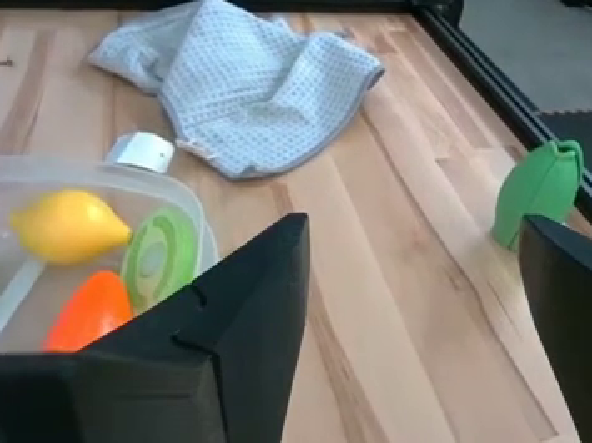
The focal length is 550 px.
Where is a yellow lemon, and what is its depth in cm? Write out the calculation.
Location: (70, 228)
Endpoints: (55, 192), (85, 261)
Span in pixels = sqrt((85 - 55)^2 + (261 - 192)^2) = 75 px
True span ≈ 4.2 cm
Distance from the camera = focal length * true span / span in pixels = 550 * 4.2 / 75 = 30.8 cm
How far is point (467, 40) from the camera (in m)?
0.66
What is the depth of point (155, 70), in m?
0.48
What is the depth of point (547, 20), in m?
3.25
